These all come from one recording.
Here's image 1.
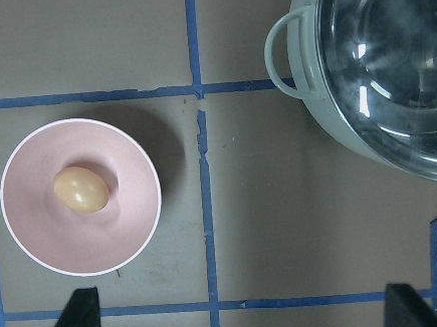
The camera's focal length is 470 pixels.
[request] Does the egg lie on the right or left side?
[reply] left
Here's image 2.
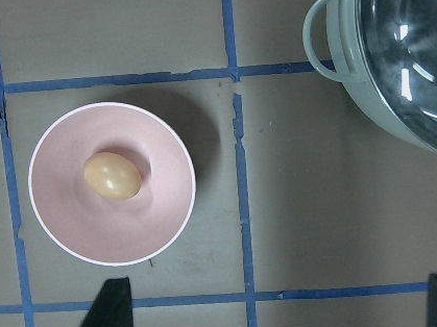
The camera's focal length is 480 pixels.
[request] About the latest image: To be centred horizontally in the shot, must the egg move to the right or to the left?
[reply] right
